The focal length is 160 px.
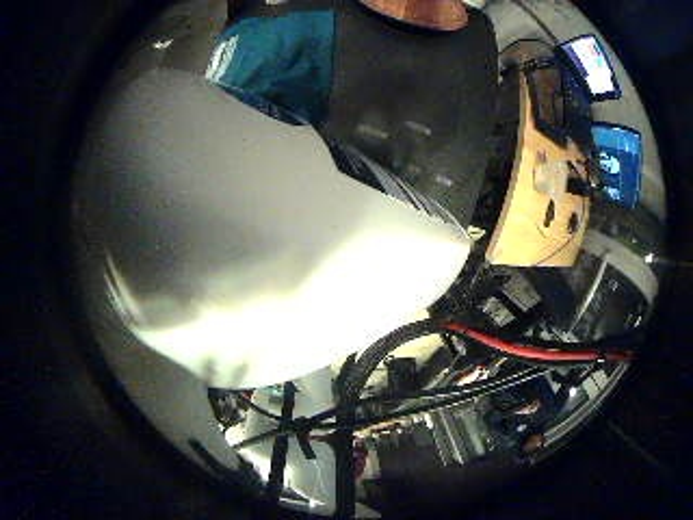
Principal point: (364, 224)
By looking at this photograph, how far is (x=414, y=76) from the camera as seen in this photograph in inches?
8.81

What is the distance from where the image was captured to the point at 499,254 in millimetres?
365

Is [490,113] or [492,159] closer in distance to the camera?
[490,113]

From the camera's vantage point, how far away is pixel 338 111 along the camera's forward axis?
23.0cm

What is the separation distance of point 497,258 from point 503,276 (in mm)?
1212

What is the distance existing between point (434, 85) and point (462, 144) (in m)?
0.12

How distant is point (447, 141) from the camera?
0.861ft

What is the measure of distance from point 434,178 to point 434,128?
0.09m

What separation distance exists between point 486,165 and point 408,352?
7.478 feet

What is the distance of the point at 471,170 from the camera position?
281mm

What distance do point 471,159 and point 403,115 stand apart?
0.16 m

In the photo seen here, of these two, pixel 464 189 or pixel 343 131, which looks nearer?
pixel 343 131

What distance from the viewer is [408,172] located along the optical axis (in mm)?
270

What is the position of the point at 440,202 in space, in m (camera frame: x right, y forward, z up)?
(0.135, 0.292, 0.031)

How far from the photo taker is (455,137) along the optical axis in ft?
0.86

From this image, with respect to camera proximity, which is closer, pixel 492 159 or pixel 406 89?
pixel 406 89

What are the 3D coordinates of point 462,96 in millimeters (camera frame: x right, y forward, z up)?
(182, 240, 241)

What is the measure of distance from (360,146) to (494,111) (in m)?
0.31

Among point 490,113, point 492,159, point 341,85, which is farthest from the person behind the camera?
point 492,159

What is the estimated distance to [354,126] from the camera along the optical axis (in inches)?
9.45

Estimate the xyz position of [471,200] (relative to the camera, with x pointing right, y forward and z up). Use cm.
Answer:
(20.8, 29.8, 3.8)

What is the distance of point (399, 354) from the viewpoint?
165.0 cm

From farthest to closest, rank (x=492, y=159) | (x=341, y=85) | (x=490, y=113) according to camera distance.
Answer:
(x=492, y=159) → (x=490, y=113) → (x=341, y=85)
